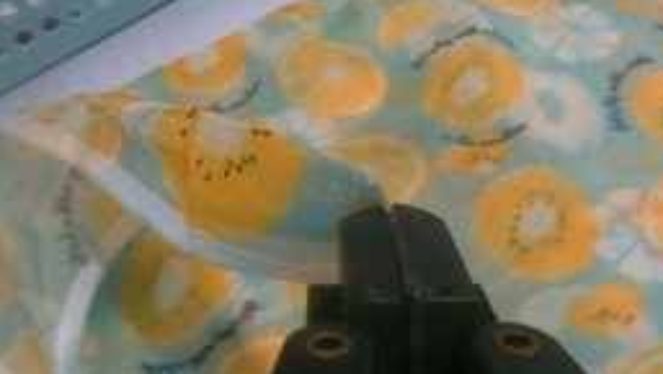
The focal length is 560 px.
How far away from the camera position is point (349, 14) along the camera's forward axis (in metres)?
0.278

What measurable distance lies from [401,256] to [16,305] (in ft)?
0.588

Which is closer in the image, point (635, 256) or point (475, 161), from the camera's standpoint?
point (635, 256)

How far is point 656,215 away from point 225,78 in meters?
0.194

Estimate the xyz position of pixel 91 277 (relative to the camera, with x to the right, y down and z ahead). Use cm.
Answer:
(-8.7, 3.3, 20.3)

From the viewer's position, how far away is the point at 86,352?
0.195m

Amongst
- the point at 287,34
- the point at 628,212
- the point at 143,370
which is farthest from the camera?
the point at 287,34

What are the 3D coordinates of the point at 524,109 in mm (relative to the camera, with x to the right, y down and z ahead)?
(84, -33, 244)

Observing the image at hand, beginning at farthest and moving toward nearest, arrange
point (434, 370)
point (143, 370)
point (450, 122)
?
point (450, 122) → point (143, 370) → point (434, 370)

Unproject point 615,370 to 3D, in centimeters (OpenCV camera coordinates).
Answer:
(9.3, 6.0, 17.8)

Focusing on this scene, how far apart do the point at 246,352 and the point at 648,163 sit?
17.5 cm

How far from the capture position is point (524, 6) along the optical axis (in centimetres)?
28.5

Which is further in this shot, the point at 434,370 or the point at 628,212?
the point at 628,212

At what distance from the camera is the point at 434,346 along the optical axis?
7.9cm

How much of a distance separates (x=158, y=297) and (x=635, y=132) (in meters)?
0.204

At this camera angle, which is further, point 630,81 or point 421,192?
point 630,81

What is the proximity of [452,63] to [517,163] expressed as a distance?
58mm

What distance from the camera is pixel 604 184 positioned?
0.221 m

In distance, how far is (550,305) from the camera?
0.633 feet

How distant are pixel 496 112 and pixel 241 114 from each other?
0.114 metres

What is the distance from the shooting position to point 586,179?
0.223 metres

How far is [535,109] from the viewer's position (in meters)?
0.244

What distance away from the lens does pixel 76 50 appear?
11.88 inches
